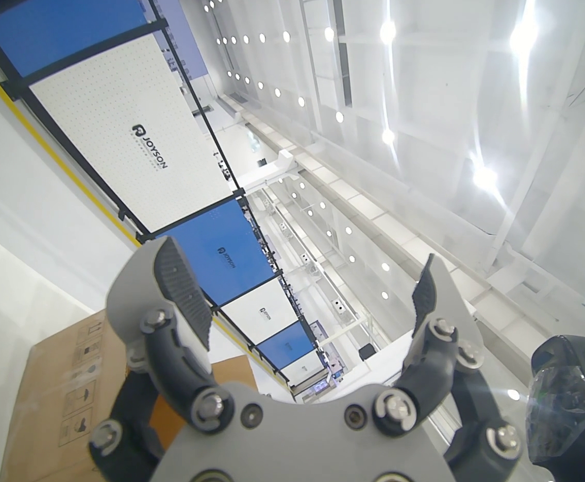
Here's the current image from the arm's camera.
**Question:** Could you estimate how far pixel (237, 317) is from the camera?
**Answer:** 12.7 feet

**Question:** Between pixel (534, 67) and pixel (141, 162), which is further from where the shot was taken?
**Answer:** pixel (534, 67)

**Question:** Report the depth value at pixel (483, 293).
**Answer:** 16.7 feet

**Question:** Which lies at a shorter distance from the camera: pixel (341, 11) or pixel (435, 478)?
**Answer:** pixel (435, 478)

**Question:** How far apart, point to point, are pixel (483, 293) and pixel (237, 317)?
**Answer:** 17.0 feet

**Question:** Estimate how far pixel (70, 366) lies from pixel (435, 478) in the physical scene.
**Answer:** 1.6 feet

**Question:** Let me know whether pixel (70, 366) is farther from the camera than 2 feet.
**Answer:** no

